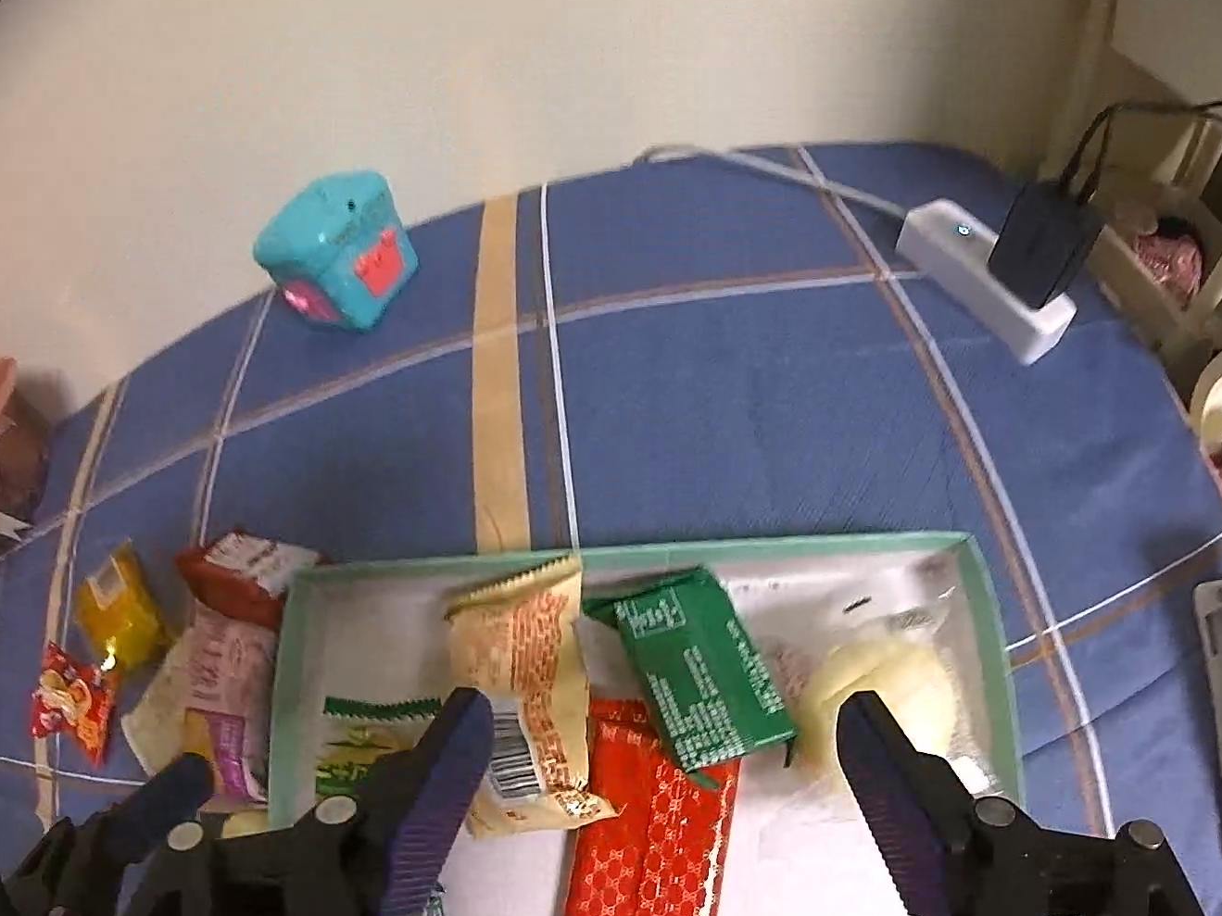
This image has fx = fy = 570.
- On the screen, to get to the red packet @ (x=647, y=870), which vertical direction does the beige cracker packet @ (x=512, y=644) need to take?
= down
- To drag the red packet @ (x=647, y=870) across to the dark green packet @ (x=713, y=698), does it go up or down in the image?
= up
- Measured against the beige cracker packet @ (x=512, y=644), does the dark green packet @ (x=713, y=698) sit left or right in the frame?
= right
- Is the dark green packet @ (x=713, y=698) less than 20mm in width?
= No.
